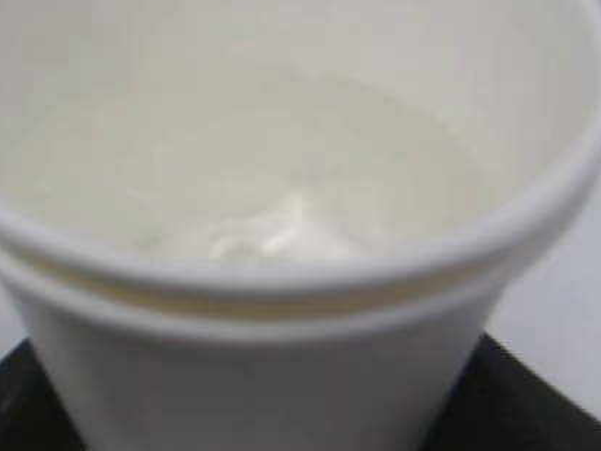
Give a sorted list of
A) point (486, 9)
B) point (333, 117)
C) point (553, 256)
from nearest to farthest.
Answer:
point (486, 9) < point (333, 117) < point (553, 256)

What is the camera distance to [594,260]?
297 mm

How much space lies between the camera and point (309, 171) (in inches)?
5.03

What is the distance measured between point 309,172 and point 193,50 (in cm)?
3.0

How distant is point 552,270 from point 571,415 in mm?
210

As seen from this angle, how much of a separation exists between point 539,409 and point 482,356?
0.52 inches

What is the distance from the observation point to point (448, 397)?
106 mm

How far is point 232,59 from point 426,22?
31 mm

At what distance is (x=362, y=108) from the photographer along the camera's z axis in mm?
118

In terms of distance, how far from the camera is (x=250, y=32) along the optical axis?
11.4cm

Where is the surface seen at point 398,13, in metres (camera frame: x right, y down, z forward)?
(0.015, -0.032, 0.109)

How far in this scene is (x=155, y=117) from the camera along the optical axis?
116mm

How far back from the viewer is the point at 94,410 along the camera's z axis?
90mm

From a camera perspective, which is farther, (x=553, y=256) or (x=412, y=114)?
(x=553, y=256)

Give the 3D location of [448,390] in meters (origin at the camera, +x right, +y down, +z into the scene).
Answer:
(0.021, 0.024, 0.105)

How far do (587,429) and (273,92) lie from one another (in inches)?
2.70

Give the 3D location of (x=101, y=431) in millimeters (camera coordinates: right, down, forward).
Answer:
(-27, 27, 95)

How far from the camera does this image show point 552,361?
0.812 ft

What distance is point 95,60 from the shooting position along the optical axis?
4.06 inches

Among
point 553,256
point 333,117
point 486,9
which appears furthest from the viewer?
point 553,256

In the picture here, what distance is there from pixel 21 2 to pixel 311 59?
0.047m
